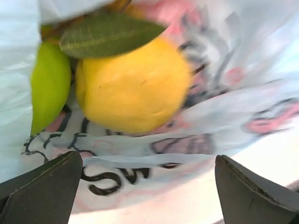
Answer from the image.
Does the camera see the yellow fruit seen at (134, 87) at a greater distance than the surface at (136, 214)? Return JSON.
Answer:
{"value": false}
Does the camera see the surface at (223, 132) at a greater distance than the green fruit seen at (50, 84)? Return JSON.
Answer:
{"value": true}
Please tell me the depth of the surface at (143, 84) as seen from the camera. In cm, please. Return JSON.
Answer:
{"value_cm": 16}
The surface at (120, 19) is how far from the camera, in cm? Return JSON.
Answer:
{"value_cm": 16}
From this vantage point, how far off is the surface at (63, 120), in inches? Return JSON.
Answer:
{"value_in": 8}
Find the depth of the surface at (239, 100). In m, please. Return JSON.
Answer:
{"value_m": 0.19}
